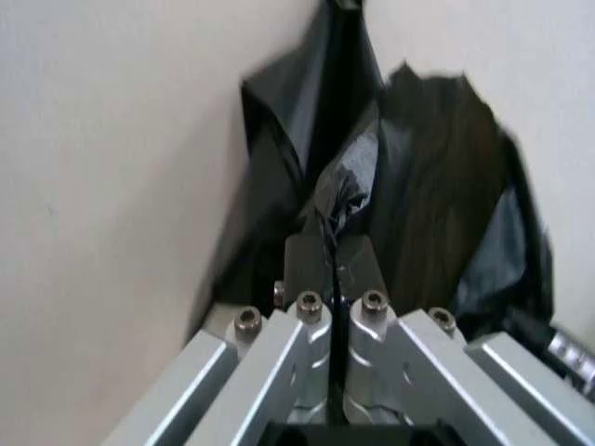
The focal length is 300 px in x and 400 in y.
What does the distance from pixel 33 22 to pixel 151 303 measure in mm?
271

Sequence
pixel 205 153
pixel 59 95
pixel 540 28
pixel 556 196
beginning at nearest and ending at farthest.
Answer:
1. pixel 59 95
2. pixel 205 153
3. pixel 540 28
4. pixel 556 196

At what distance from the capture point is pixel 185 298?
17.45 inches

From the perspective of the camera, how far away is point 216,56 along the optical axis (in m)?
0.329

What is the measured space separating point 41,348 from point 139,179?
0.223 metres

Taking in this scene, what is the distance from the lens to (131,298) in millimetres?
411

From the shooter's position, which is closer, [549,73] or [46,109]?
[46,109]

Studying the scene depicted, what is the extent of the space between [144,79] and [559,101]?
0.705 meters

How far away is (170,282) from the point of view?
0.423m

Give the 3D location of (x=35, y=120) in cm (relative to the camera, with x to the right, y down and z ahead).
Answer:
(-25.5, -7.6, 29.5)

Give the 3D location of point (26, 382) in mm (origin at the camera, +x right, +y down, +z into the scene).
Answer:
(-361, 160, 403)

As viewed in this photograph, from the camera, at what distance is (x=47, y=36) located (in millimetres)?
273

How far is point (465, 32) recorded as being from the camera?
430 millimetres

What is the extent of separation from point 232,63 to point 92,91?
0.143 metres

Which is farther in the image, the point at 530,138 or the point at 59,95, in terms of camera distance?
the point at 530,138

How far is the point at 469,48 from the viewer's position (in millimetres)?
443

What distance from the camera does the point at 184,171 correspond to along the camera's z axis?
1.210ft

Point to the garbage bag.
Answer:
(436, 177)
